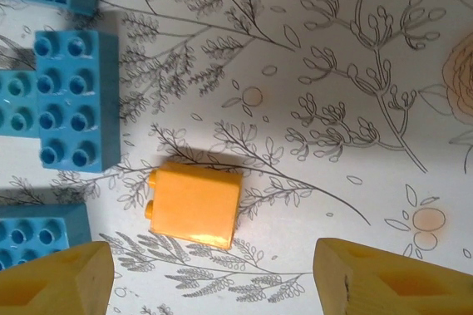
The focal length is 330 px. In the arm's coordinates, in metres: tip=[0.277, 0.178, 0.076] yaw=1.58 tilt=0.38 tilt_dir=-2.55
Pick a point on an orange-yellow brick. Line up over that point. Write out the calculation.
Orange-yellow brick: pixel (194, 204)
Going straight down, the gripper lands at: (236, 199)
Gap right in the picture ~ -0.019 m
Gap up in the picture ~ -0.004 m
Picture right, in the arm's axes = (cos(yaw), sin(yaw)) = (cos(1.58), sin(1.58)) = (-0.009, 1.000)
Picture up, in the arm's axes = (-sin(yaw), cos(yaw)) = (-1.000, -0.009)
Move = gap right * picture right + gap up * picture up = -0.019 * (-0.009, 1.000) + (-0.004) * (-1.000, -0.009) = (0.004, -0.019) m
Target = tip + move = (0.277, 0.178) + (0.004, -0.019) = (0.281, 0.159) m
Length of the move = sqrt(0.004**2 + (-0.019)**2) = 0.019 m
Lined up before the move (within 0.02 m)? 0.019 < 0.02, so yes
